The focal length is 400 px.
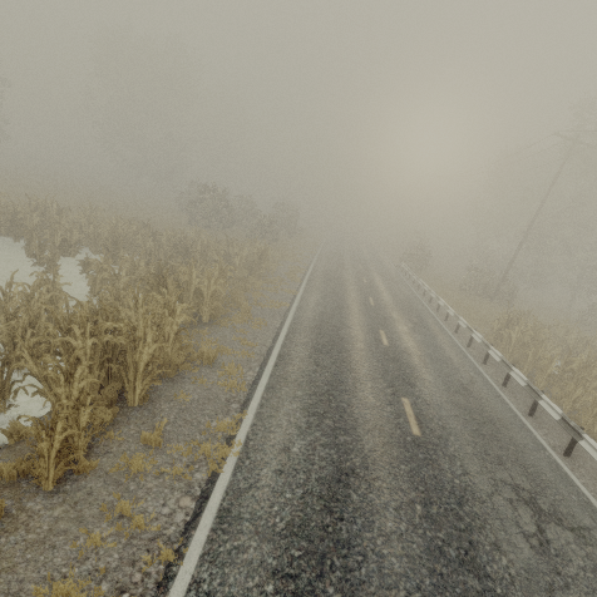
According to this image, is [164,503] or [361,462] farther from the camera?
[361,462]

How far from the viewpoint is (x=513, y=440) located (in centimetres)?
941

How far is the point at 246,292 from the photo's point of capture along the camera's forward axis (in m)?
17.9

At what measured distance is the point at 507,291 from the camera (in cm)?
3057

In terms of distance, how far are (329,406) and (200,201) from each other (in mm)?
26634

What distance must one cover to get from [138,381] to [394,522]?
16.7 ft

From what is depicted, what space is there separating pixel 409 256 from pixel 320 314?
23.6 meters

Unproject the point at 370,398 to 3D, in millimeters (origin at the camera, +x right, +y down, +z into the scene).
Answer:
(1810, 2524, 9822)

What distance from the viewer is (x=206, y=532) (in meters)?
5.12

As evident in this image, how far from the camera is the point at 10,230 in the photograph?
58.2 ft

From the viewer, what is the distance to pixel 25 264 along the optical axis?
655 inches

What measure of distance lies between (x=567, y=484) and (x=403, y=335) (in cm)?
833

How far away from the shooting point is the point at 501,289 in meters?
30.1

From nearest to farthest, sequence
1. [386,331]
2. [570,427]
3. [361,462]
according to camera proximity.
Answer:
1. [361,462]
2. [570,427]
3. [386,331]

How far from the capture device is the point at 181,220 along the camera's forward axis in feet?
110

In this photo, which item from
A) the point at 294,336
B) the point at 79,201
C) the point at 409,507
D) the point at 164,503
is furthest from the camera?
the point at 79,201

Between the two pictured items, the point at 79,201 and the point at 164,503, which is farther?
the point at 79,201

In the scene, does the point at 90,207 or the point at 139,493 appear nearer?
the point at 139,493

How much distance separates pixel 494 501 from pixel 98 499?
21.6 ft

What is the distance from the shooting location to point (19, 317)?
30.4 ft

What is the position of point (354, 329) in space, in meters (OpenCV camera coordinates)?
(2.15, 1.23, 15.26)
